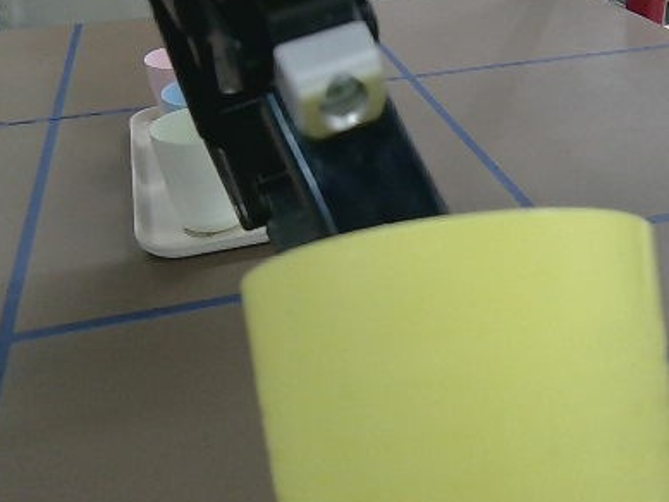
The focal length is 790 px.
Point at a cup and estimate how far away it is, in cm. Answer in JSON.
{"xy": [193, 184], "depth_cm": 60.0}
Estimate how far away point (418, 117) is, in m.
0.846
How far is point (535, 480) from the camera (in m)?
0.111
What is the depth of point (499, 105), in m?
0.871
